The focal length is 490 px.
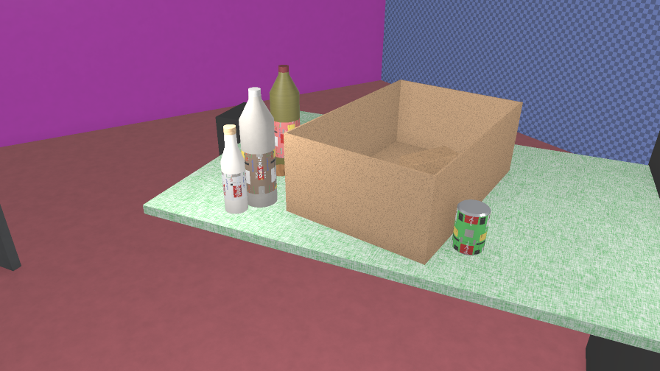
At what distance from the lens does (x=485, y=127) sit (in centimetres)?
152.3

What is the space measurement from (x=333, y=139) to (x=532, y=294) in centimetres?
65.5

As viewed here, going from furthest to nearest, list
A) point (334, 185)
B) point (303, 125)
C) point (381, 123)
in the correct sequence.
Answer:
point (381, 123)
point (303, 125)
point (334, 185)

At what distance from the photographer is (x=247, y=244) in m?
2.584

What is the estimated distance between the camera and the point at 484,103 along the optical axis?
149.7cm

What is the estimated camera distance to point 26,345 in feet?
6.399

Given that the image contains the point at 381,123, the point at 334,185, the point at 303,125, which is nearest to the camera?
the point at 334,185

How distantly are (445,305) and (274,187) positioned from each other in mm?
1206

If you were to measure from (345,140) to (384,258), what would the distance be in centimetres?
44.9

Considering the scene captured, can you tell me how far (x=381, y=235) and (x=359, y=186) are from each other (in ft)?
0.411

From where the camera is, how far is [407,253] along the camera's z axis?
3.663ft

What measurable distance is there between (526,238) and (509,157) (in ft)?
1.195

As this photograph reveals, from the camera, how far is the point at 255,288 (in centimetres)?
227.4

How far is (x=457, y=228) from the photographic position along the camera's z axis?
3.691ft

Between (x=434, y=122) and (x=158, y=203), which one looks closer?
(x=158, y=203)

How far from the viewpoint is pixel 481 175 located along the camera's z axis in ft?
4.207

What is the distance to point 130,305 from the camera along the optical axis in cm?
216.5

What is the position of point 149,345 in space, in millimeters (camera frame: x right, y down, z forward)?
(-713, 635, 1957)

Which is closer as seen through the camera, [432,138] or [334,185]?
[334,185]

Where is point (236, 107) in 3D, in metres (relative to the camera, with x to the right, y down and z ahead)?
(-0.509, -0.428, 2.696)

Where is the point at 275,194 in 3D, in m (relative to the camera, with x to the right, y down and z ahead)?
(-0.146, 0.025, 1.335)

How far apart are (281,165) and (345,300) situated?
3.065 ft

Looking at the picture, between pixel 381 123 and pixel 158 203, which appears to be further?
pixel 381 123
